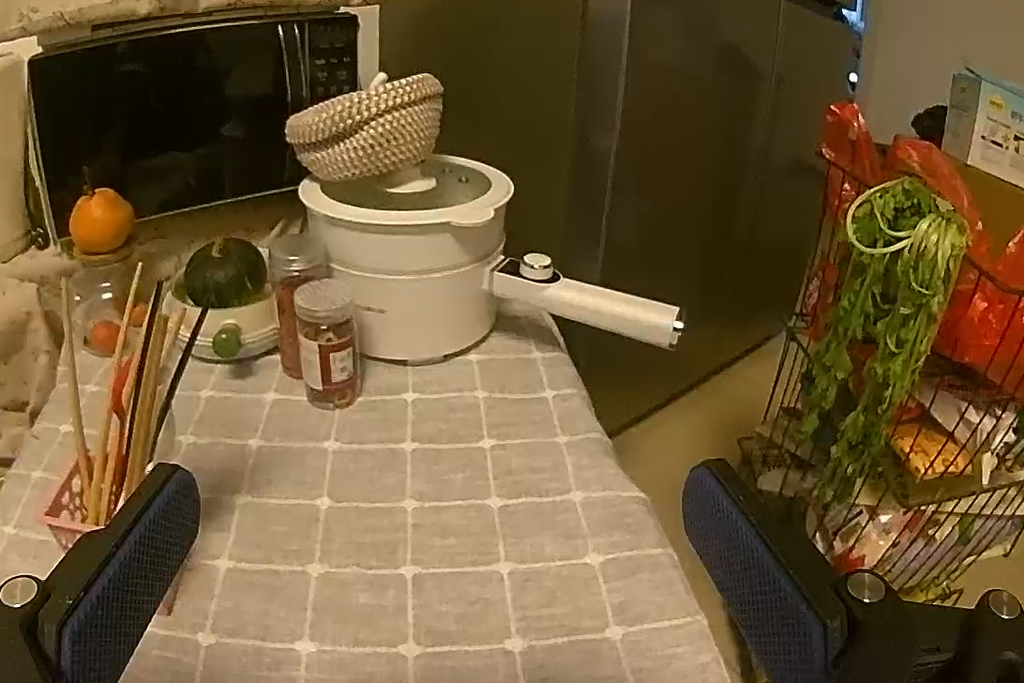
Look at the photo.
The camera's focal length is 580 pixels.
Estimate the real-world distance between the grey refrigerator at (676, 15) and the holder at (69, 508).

78.8 centimeters

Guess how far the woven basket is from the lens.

54.3 centimeters

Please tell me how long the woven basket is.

16.5 centimeters

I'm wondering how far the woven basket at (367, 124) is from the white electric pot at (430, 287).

17.4 centimeters

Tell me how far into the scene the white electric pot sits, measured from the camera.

57.4 centimeters

